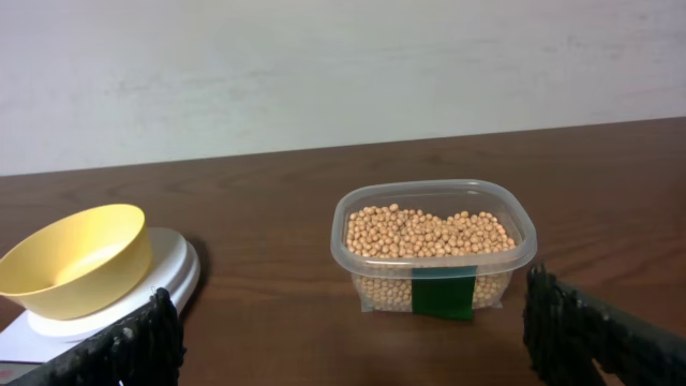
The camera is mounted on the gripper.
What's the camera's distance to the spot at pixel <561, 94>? 54.9 cm
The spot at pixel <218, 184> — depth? 55.0 cm
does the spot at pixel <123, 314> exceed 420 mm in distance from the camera no
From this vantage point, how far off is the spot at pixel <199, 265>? 38.6 cm
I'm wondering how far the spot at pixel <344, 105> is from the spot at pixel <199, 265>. 34.2 cm
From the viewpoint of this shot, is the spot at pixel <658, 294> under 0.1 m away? no
